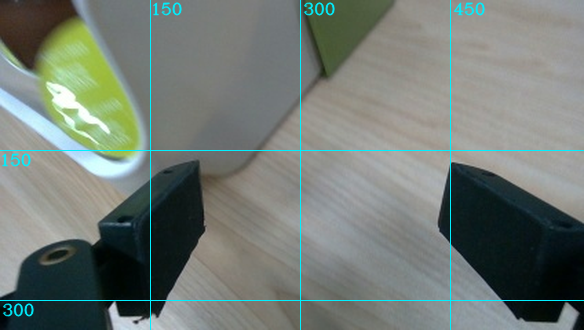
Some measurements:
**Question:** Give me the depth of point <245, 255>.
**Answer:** It's roughly 13.9 cm from the lens.

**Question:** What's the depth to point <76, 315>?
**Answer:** Approximately 4.4 cm.

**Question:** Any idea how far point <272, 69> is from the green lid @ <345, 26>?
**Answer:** My estimate is 7.4 cm.

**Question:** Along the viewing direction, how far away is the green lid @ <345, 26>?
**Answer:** 18.7 cm.

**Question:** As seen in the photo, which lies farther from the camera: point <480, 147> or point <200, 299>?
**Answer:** Point <480, 147> is further.

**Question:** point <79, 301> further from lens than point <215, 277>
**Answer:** No

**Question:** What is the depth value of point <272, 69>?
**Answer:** That's 14.4 cm.

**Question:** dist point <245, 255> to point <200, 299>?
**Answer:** I get 2.6 cm.

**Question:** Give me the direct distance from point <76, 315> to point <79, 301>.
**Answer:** It's about 0.2 cm.

